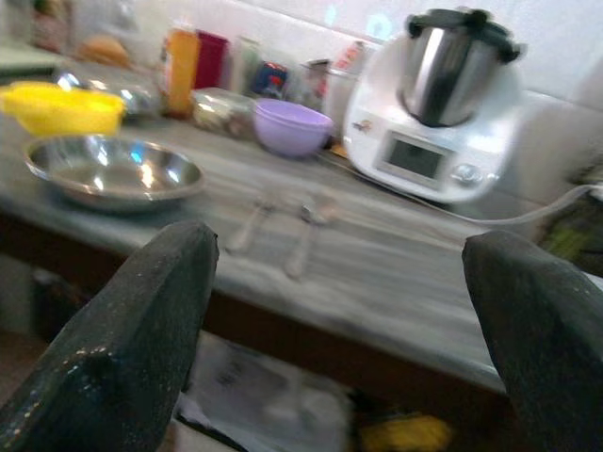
(1) I need to know: is pixel (122,40) over 200 cm from the camera? Return a boolean.
Solution: false
(2) How far does the camera sit from pixel (536,336), in centimeters? Round it.
Solution: 7 cm
(3) Pixel (286,88) farther than pixel (499,243) by, in centimeters? Round it.
Solution: 80 cm
(4) Q: distance between pixel (499,243) and pixel (186,402), in centimeters? Round it.
Solution: 80 cm
(5) Could you estimate how far pixel (186,402) is from the camera, in centimeters? Round it.
Solution: 75 cm
(6) How much distance separates the camera from pixel (563,276), in centimeters? Round it.
Solution: 7 cm
(7) What depth would a depth sensor at the camera report for pixel (251,207), in centimeters? Round it.
Solution: 43 cm
